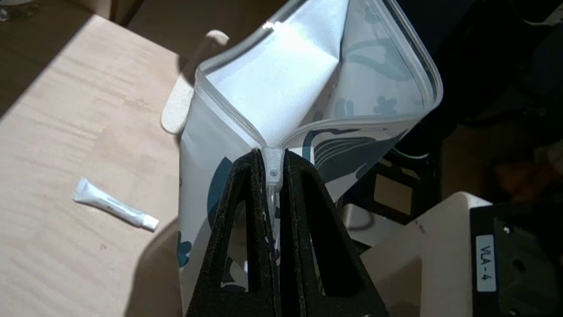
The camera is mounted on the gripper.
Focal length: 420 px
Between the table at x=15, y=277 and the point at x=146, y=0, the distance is 148.2 cm.
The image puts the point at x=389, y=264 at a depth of 37.7 cm.
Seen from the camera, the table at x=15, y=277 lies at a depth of 27.5 cm.
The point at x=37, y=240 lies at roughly 29.4 cm from the camera.
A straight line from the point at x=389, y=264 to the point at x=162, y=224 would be 20.2 cm long.
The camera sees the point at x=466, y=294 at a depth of 26.9 cm.
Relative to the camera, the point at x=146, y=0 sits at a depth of 155.5 cm.
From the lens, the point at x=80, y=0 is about 42.9 cm away.
